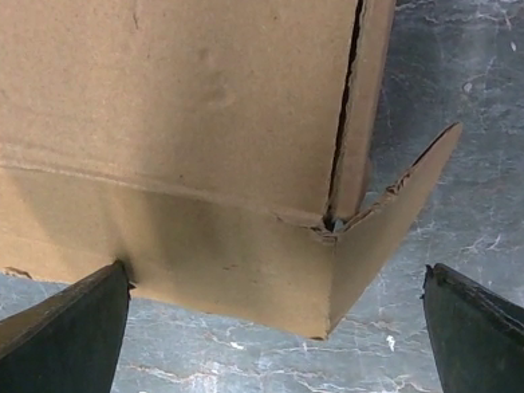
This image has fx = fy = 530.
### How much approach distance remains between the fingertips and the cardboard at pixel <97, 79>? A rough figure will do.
8 mm

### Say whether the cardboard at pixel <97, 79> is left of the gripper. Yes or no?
yes

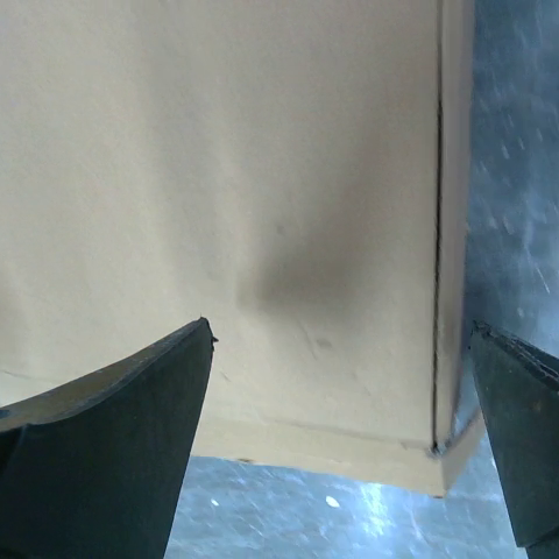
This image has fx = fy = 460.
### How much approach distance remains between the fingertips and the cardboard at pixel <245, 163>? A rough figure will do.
35 mm

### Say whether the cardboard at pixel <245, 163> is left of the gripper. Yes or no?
yes

